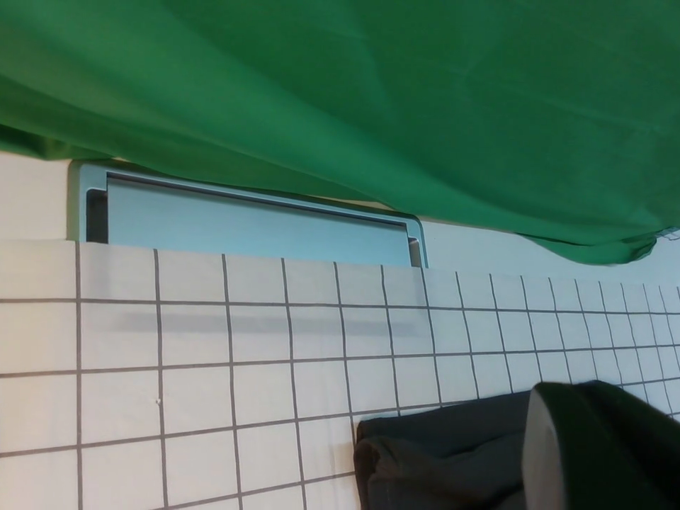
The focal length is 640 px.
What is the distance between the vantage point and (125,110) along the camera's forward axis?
0.34 metres

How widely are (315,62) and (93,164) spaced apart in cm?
15.2

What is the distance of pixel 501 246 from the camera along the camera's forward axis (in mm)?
625

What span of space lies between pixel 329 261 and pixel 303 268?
0.03m

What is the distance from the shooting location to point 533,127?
443 millimetres

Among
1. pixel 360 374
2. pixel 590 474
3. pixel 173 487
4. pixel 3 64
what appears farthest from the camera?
pixel 360 374

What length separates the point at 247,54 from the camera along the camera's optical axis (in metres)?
0.32

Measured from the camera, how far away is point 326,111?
38.1 cm

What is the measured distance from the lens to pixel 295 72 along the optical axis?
34.3cm

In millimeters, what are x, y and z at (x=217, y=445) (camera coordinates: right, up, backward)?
(-75, -116, -388)

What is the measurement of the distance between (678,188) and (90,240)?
0.51 m

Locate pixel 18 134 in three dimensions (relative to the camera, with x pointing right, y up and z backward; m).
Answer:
(-0.178, 0.067, -0.356)

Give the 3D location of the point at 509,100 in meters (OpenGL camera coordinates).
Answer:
(0.106, 0.097, -0.404)

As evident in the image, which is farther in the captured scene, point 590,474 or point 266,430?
point 266,430

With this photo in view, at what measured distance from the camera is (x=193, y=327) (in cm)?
40.1

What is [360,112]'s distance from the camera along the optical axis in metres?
0.39

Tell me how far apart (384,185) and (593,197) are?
0.23 meters

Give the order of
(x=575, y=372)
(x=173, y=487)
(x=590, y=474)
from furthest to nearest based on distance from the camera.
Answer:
(x=575, y=372)
(x=173, y=487)
(x=590, y=474)

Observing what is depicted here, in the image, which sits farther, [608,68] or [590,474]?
[608,68]

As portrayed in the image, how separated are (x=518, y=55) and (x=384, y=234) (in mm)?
204

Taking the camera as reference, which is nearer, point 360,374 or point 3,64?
point 3,64

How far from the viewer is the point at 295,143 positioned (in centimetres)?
39.1

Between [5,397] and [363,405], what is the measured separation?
0.24 m
